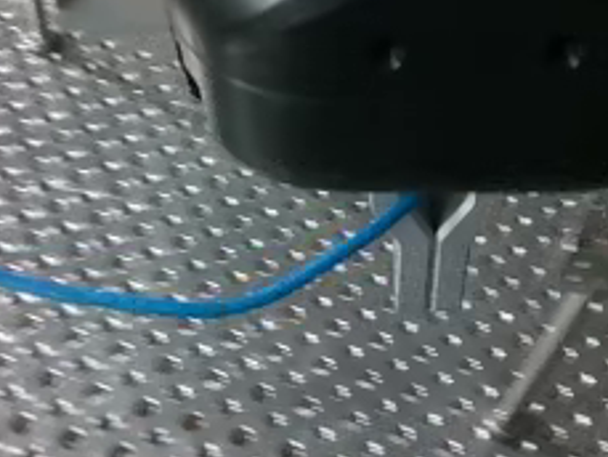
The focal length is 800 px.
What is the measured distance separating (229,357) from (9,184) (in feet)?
0.451

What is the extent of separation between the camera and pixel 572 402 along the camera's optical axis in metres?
0.332

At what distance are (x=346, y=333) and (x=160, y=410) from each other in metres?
0.083

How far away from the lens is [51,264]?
0.364 metres

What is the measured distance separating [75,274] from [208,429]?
3.70 inches

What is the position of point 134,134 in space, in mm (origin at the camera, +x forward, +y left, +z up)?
(414, 85, 47)

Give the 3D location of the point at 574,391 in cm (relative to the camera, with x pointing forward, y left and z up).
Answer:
(33.5, -11.5, -7.0)

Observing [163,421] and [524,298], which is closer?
[163,421]

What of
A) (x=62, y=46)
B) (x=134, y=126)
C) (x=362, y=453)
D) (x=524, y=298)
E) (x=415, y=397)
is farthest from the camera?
(x=62, y=46)

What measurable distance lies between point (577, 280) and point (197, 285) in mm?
180

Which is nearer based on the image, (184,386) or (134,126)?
(184,386)

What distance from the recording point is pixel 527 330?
0.351 meters

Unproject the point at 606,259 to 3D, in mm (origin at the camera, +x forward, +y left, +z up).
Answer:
(225, -87, -9)

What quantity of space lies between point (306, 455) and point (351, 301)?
0.075 metres

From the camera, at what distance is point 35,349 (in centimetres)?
33.7

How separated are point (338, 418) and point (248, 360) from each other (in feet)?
0.150

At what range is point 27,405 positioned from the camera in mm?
321

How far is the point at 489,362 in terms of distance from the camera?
34.1cm

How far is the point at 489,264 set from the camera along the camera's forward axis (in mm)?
379

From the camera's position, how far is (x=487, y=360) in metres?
0.342

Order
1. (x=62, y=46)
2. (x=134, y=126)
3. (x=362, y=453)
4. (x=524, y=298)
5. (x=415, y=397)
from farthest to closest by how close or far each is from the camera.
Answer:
(x=62, y=46) > (x=134, y=126) > (x=524, y=298) > (x=415, y=397) > (x=362, y=453)

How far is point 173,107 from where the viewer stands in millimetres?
428

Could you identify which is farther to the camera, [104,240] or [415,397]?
[104,240]
